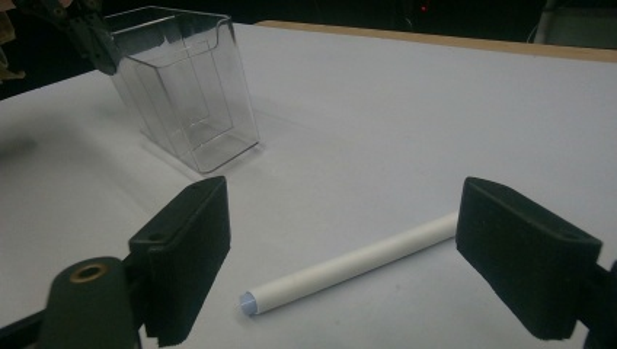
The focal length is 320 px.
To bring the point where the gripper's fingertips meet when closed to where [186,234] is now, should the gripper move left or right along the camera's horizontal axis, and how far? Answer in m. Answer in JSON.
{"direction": "left", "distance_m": 0.034}

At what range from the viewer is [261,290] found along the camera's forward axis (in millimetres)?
155

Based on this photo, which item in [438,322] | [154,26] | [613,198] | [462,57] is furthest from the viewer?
[462,57]

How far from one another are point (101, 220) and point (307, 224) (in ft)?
0.51

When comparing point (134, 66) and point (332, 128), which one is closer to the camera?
point (134, 66)

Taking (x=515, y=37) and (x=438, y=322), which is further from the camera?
(x=515, y=37)

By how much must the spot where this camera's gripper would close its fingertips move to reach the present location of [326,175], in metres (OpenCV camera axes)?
(0.005, -0.006, 0.125)

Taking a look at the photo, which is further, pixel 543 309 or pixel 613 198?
pixel 613 198

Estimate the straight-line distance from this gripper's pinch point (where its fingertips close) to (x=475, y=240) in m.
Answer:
0.05

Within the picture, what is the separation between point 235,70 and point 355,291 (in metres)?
0.17

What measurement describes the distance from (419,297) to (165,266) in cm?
13.0

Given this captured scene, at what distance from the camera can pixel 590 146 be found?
22.3 cm

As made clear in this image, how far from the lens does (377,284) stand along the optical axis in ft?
0.53

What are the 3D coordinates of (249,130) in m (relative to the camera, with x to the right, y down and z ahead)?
(-0.050, -0.038, 0.272)

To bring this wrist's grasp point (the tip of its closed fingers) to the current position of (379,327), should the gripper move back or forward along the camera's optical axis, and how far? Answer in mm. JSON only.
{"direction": "forward", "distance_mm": 31}

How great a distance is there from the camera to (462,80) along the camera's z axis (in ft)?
1.08

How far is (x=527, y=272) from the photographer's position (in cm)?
7.1

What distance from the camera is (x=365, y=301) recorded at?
0.15 m

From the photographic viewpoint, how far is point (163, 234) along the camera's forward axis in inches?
2.49

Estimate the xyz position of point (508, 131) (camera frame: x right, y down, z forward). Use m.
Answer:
(0.159, -0.034, 0.249)

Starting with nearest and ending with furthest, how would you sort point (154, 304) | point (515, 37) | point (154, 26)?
1. point (154, 304)
2. point (154, 26)
3. point (515, 37)

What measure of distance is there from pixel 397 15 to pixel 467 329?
79.83 inches

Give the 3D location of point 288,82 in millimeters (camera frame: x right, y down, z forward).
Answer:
(-24, -114, 391)

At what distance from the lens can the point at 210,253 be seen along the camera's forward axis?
0.08 meters

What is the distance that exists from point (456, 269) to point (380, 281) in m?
0.04

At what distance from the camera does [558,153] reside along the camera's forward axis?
221mm

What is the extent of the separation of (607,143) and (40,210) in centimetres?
42.9
